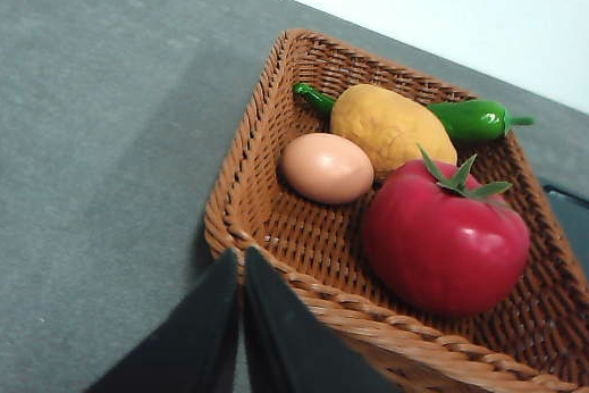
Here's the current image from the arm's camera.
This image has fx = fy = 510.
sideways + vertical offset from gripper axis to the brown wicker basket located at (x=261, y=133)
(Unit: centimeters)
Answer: right: 1, then down: 3
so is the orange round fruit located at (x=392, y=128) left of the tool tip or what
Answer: no
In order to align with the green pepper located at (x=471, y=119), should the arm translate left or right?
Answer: right
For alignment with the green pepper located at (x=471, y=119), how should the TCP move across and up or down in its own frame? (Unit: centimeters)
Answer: right: 17, then down: 5
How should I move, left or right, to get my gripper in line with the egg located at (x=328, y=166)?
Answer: right
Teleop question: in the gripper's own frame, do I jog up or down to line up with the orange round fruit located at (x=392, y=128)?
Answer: down
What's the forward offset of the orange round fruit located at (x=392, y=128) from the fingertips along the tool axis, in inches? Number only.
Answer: 9
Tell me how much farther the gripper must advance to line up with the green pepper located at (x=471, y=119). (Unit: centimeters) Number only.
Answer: 27
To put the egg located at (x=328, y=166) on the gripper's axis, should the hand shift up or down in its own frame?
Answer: down
